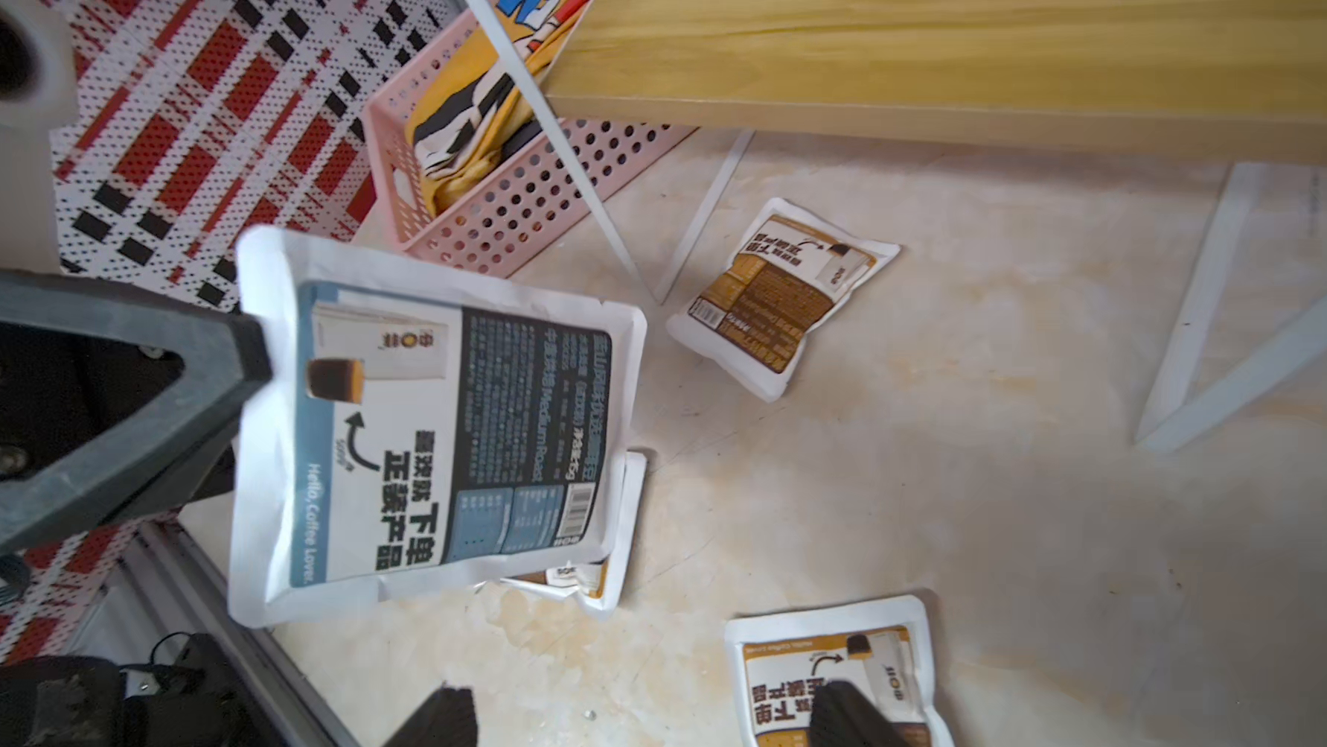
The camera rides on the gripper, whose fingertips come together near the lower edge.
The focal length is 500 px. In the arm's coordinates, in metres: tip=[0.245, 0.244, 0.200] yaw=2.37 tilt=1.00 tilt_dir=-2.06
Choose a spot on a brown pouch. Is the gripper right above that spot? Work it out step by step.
Brown pouch: at (838, 657)
Going straight down, the gripper lands at: (783, 720)
Gap right in the image ≈ 0.028 m
Gap up in the image ≈ 0.026 m
Image right, in the arm's axes = (cos(yaw), sin(yaw)) = (cos(2.37), sin(2.37)) = (-0.717, 0.697)
Image up, in the arm's axes = (-sin(yaw), cos(yaw)) = (-0.697, -0.717)
Move = gap right × image right + gap up × image up = 0.028 × (-0.717, 0.697) + 0.026 × (-0.697, -0.717) = (-0.038, 0.001) m
Goal = tip + move = (0.245, 0.244) + (-0.038, 0.001) = (0.207, 0.245) m
Length of the move = √((-0.038)² + 0.001²) = 0.038 m
Lined up (within 0.02 m)? 0.038 ≥ 0.02, so no
